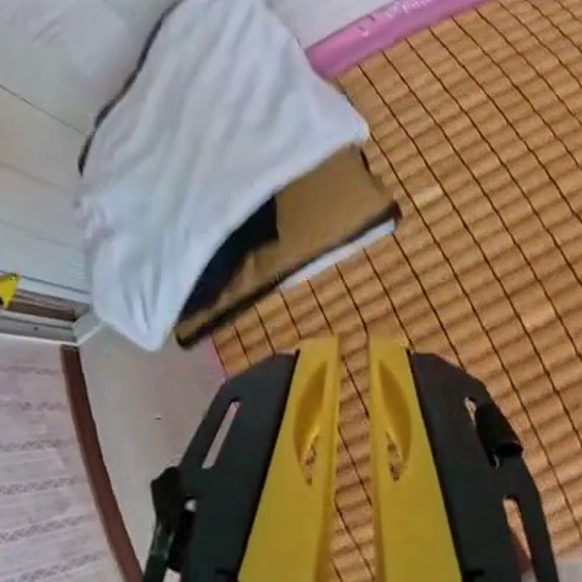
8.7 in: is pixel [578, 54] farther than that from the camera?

yes

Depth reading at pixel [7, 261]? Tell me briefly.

In camera coordinates, pixel [7, 261] has a depth of 44.6 in.

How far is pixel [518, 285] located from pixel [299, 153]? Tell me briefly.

The straight-line distance between pixel [518, 285] and pixel [299, 153] is 11.9 in.

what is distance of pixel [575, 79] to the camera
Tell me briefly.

Pixel [575, 79] lies at roughly 17.9 in from the camera.

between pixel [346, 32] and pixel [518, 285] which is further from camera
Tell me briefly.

Ranking pixel [346, 32] and pixel [518, 285] by depth, the farther comes out as pixel [346, 32].

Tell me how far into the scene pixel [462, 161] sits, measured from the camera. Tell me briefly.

Looking through the camera, pixel [462, 161] is about 19.8 in away.

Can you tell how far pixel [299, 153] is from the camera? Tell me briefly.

The camera sees pixel [299, 153] at a depth of 13.5 in.

